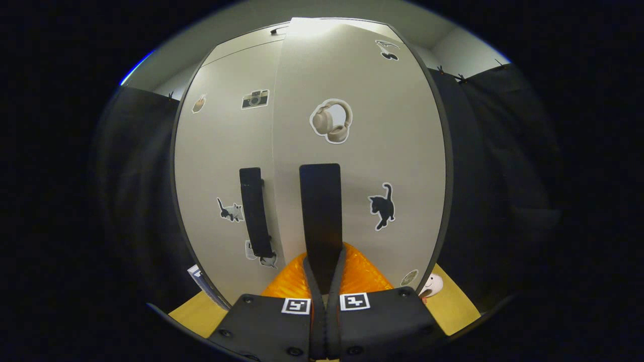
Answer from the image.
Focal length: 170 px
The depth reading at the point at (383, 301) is 0.051m.
